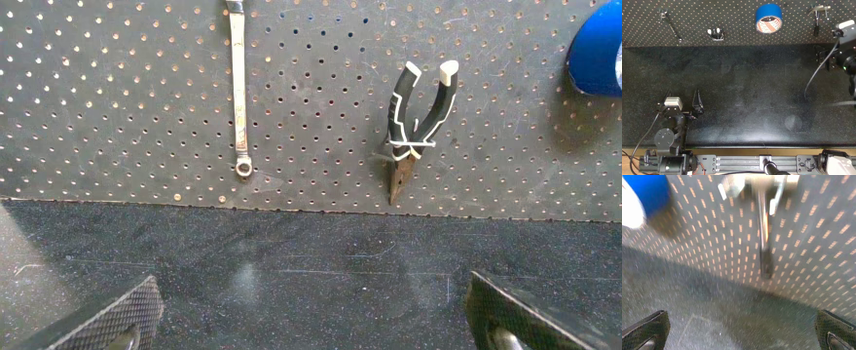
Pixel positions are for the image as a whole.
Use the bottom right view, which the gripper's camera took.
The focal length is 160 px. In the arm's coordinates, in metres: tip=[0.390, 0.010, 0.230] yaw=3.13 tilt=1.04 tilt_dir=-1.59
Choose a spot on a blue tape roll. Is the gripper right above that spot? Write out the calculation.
Blue tape roll: pixel (652, 192)
Where the gripper would land: (740, 343)
Gap right in the picture ≈ -0.106 m
Gap up in the picture ≈ 0.137 m
Picture right, in the arm's axes = (cos(yaw), sin(yaw)) = (cos(3.13), sin(3.13)) = (-1.000, 0.012)
Picture up, in the arm's axes = (-sin(yaw), cos(yaw)) = (-0.012, -1.000)
Move = gap right * picture right + gap up * picture up = -0.106 * (-1.000, 0.012) + 0.137 * (-0.012, -1.000) = (0.104, -0.138) m
New position = tip + move = (0.390, 0.010) + (0.104, -0.138) = (0.494, -0.128) m
Distance to move = sqrt(0.104^2 + (-0.138)^2) = 0.173 m
Lined up (within 0.02 m)? 0.173 >= 0.02, so no
